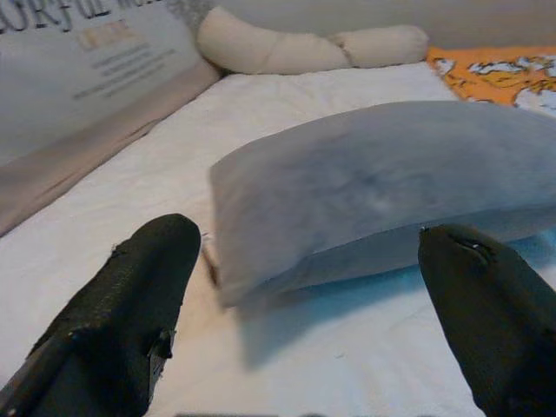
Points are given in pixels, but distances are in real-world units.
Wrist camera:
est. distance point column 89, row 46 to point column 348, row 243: 71.6 cm.
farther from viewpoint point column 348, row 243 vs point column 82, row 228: Point column 82, row 228.
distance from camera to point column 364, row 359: 31.8 cm.
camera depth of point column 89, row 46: 71.8 cm.
